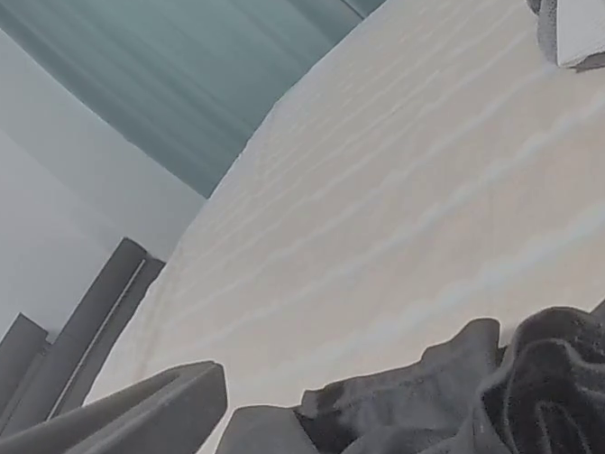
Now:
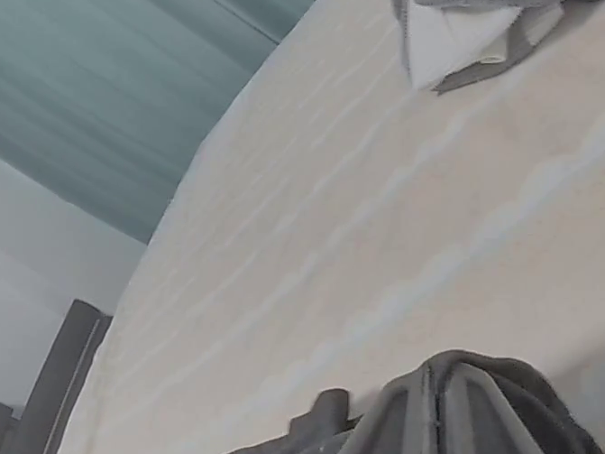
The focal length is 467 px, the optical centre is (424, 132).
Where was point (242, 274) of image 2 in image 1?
[342, 223]
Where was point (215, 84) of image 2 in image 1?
[295, 50]
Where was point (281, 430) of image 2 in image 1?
[411, 359]
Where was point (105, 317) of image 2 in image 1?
[154, 259]
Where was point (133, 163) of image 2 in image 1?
[202, 116]
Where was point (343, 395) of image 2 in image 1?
[494, 325]
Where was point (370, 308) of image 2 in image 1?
[509, 253]
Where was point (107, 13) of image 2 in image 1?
out of view
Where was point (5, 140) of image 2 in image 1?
[80, 77]
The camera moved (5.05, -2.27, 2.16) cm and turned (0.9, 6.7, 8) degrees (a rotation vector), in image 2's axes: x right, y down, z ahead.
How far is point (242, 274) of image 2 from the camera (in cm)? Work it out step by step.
Match in image 1: (342, 223)
Lens distortion: too large to triangulate
Estimated depth ≈ 39.2 cm
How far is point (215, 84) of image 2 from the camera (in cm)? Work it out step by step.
Match in image 1: (295, 50)
Lens distortion: too large to triangulate
Estimated depth ≈ 176.3 cm
